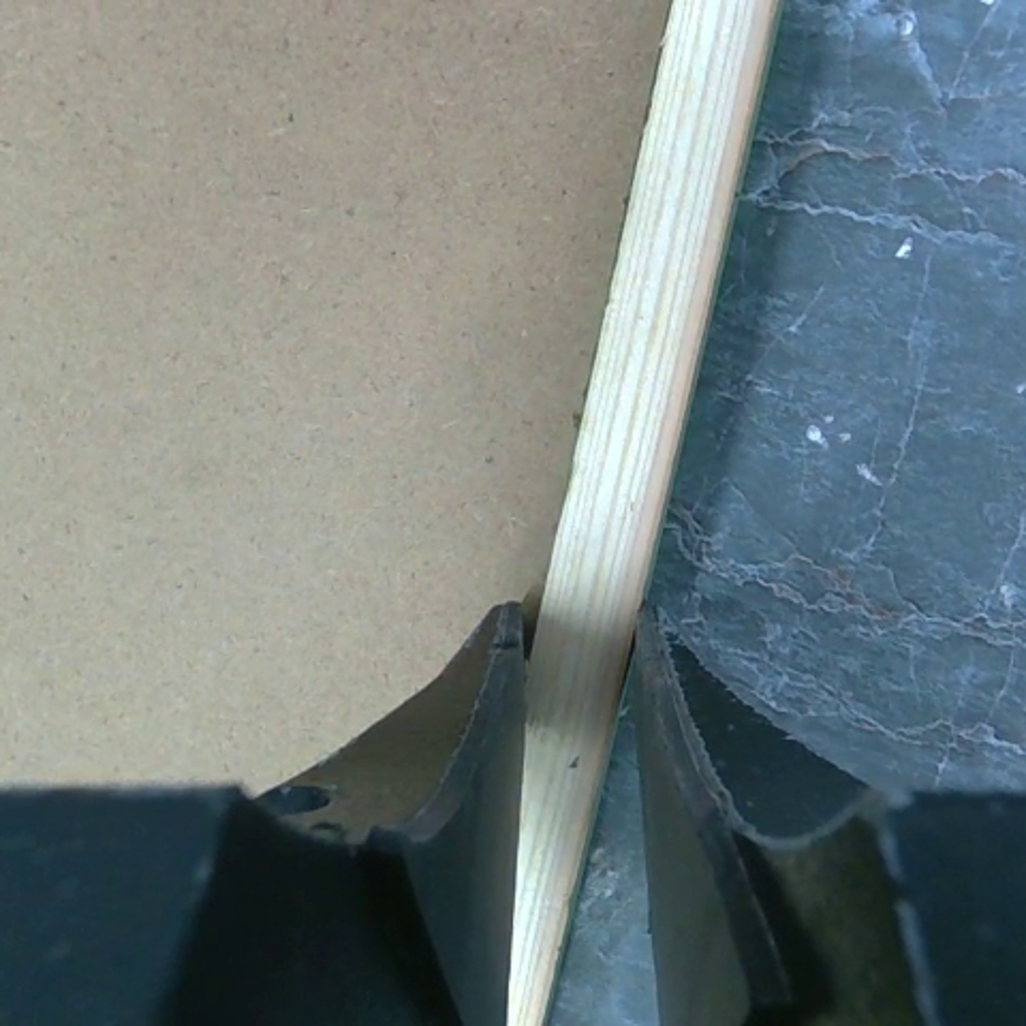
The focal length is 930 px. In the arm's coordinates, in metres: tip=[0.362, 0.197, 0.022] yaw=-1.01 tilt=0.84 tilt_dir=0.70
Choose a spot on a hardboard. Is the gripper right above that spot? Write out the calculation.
Hardboard: at (150, 266)
Going straight down, the gripper lands at: (582, 622)
Error right in the picture ~ -0.076 m
Error up in the picture ~ 0.060 m
Picture right, in the arm's axes = (cos(yaw), sin(yaw)) = (cos(-1.01), sin(-1.01)) = (0.532, -0.847)
Picture up, in the arm's axes = (-sin(yaw), cos(yaw)) = (0.847, 0.532)
Move = error right * picture right + error up * picture up = -0.076 * (0.532, -0.847) + 0.060 * (0.847, 0.532) = (0.010, 0.096) m
Goal = tip + move = (0.362, 0.197) + (0.010, 0.096) = (0.372, 0.293) m
Distance to move = sqrt(0.010**2 + 0.096**2) = 0.097 m
Lined up (within 0.02 m)? 0.097 >= 0.02, so no
